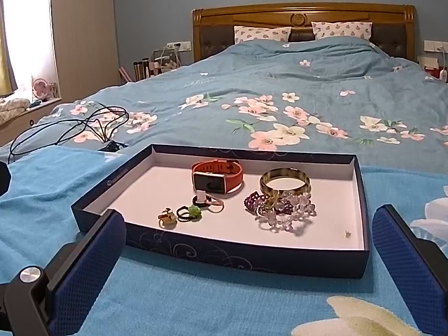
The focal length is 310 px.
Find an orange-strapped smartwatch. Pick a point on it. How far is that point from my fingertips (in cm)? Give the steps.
Where the fingertips would meet: at (249, 210), depth ≈ 12.9 cm
Orange-strapped smartwatch: at (214, 176), depth ≈ 36.1 cm
Forward = object depth − fingertip depth = 36.1 − 12.9 = 23.2 cm
Right of the fingertips ≈ -4.1 cm
Down from the fingertips ≈ 2.3 cm
Total distance = √(forward² + right² + down²) = √(23.2² + (-4.1)² + 2.3²) = 23.7 cm
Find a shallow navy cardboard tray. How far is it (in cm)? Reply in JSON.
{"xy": [326, 263], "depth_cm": 22.2}
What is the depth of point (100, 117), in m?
1.052
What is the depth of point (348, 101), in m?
1.081
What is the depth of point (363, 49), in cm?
185.3
